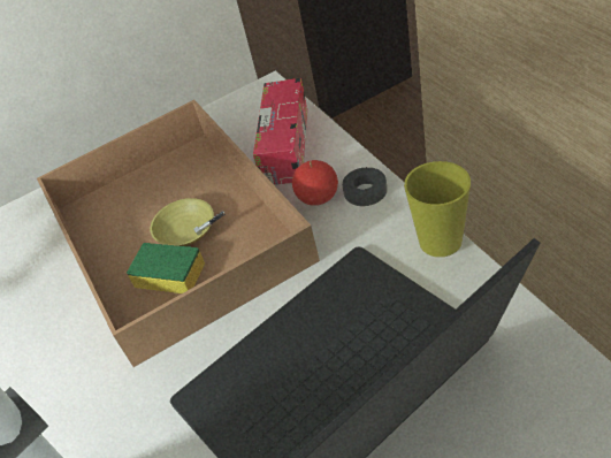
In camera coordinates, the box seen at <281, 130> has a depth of 1.13 metres.
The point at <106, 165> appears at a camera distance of 1.20 metres.
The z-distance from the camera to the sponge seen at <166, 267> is 1.01 metres.
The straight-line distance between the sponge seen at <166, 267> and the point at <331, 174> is 0.28 metres.
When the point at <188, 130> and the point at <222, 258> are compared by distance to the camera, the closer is the point at <222, 258>.
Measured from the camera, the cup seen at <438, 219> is 0.91 metres away.
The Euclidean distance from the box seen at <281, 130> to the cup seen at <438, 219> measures 0.33 metres.
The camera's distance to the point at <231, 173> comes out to 1.18 metres.
